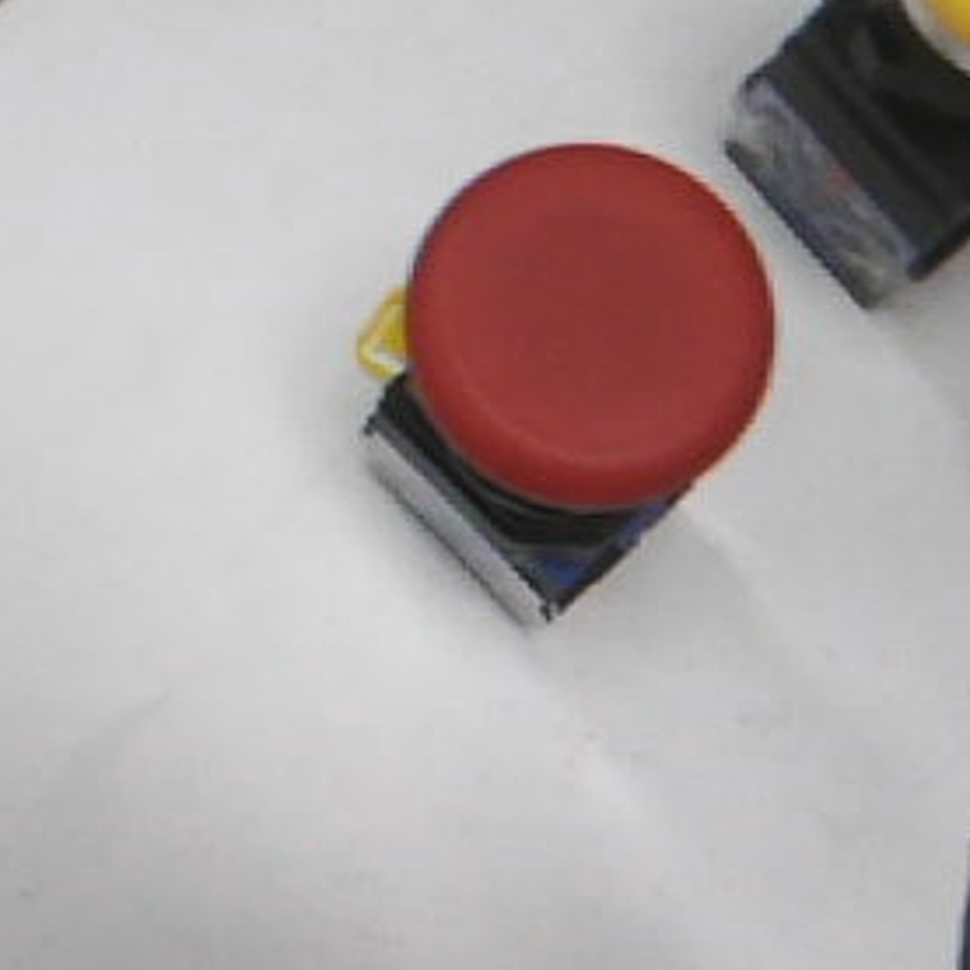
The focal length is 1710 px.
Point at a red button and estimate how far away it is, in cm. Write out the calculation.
Pixel: (586, 313)
Edge pixels: (407, 325), (772, 325)
Apparent size = 772 − 407 = 365 px
True size ≈ 3.7 cm
Depth = focal length × true size / apparent size = 1710 × 3.7 / 365 = 17.3 cm
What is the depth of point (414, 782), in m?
0.239
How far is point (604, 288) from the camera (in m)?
0.175
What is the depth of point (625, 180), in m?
0.177
